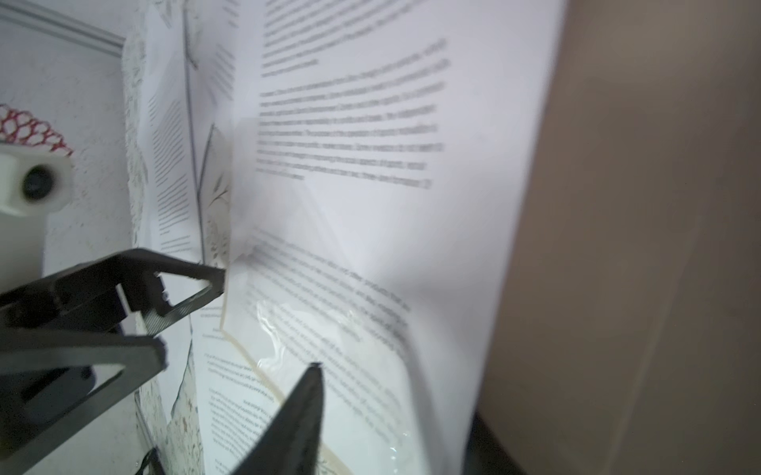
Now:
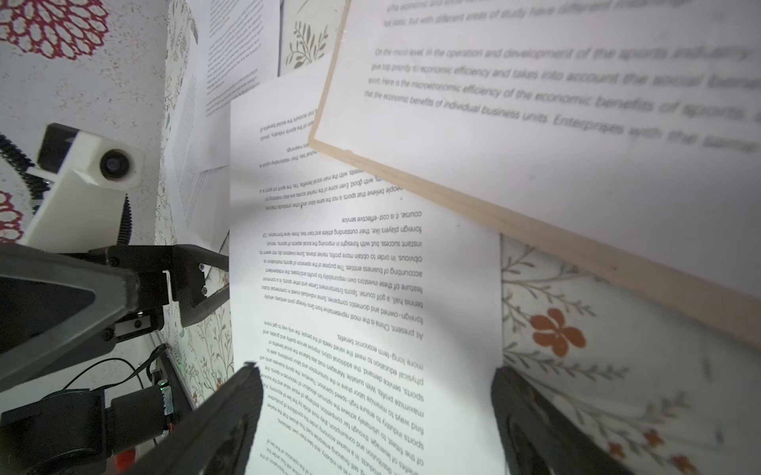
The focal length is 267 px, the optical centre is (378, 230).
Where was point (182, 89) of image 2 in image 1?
[143, 217]
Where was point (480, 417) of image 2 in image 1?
out of view
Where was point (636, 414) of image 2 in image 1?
out of view
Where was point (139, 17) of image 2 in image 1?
[100, 145]
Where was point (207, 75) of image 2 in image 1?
[159, 219]
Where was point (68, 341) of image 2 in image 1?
out of view
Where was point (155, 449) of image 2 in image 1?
on the gripper
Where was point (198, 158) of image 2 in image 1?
hidden
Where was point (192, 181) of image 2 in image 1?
hidden
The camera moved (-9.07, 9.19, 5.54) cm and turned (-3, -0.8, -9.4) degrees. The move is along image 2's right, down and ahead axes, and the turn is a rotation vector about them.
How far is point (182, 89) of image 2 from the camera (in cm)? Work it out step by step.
Same point in image 1: (143, 217)
Lens distortion: small, but non-square pixels can throw off triangulation
Estimated depth ≈ 41.1 cm
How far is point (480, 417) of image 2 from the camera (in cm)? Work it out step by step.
Same point in image 1: out of view, so can't triangulate
Estimated depth ≈ 10.1 cm
